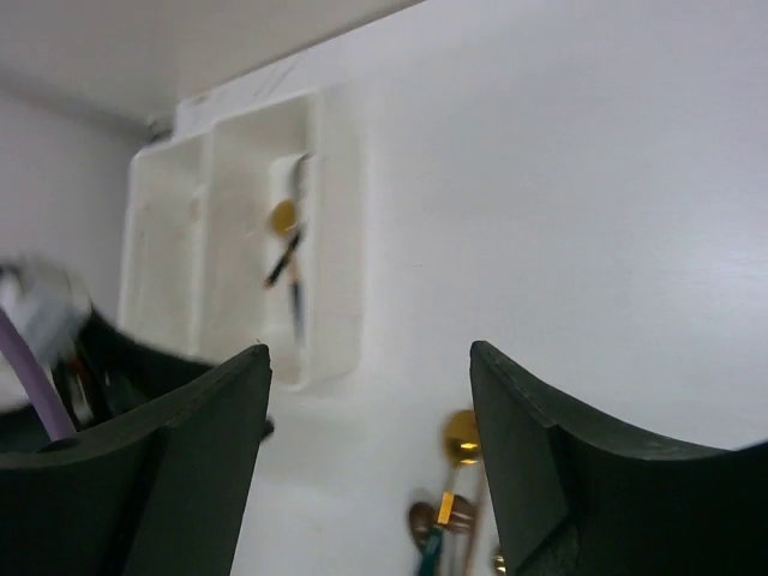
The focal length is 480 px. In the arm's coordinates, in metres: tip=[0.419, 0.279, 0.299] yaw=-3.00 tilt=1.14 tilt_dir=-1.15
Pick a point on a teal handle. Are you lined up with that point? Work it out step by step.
Teal handle: at (430, 557)
Where the gripper would land if lowered vertically: (558, 368)
Offset right in the picture ≈ -0.114 m
Offset up in the picture ≈ -0.155 m
Picture right, in the arm's axes = (cos(yaw), sin(yaw)) = (cos(-3.00), sin(-3.00)) = (-0.990, -0.141)
Picture up, in the arm's axes = (-sin(yaw), cos(yaw)) = (0.141, -0.990)
Move = offset right * picture right + offset up * picture up = -0.114 * (-0.990, -0.141) + (-0.155) * (0.141, -0.990) = (0.091, 0.170) m
Target = tip + move = (0.419, 0.279) + (0.091, 0.170) = (0.510, 0.449) m
Distance to move = sqrt(0.091^2 + 0.170^2) = 0.193 m
Lined up (within 0.02 m)? 0.193 >= 0.02, so no
